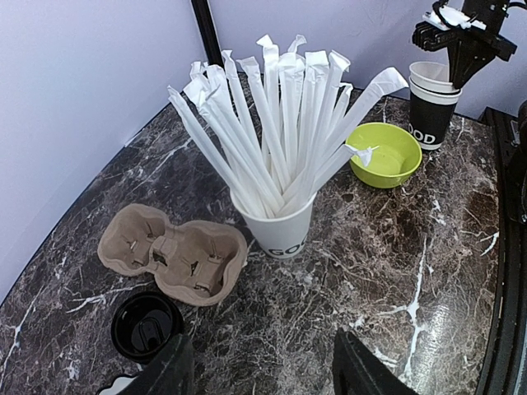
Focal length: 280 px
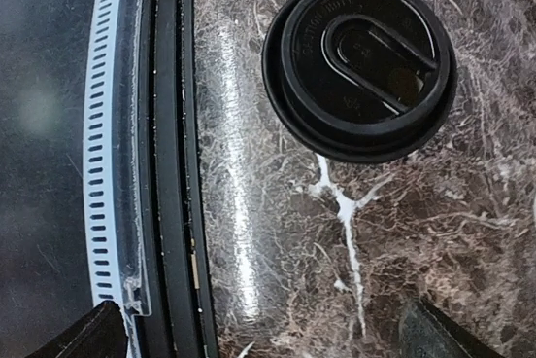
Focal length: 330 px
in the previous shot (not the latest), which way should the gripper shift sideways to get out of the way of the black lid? Right.
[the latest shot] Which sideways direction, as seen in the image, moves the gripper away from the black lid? Left.
